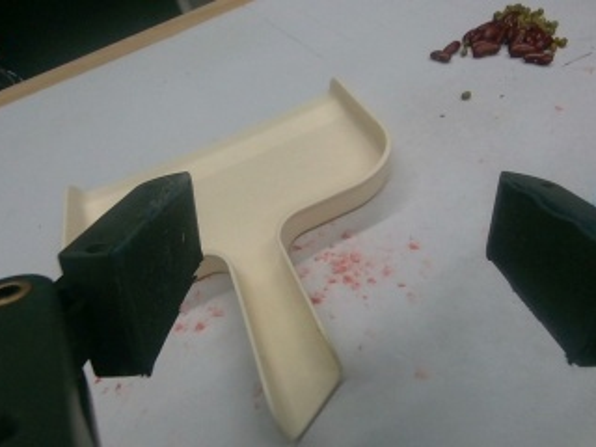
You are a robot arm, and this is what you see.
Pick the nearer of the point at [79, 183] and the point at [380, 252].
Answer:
point at [380, 252]
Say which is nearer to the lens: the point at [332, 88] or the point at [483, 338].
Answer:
point at [483, 338]
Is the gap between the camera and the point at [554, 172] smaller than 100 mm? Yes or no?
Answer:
no
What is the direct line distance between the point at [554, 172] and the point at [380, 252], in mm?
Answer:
97
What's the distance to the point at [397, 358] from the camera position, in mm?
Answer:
154
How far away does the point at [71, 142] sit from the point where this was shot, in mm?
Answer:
308
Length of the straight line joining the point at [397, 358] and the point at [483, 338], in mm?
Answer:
34
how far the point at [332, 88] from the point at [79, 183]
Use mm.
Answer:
178
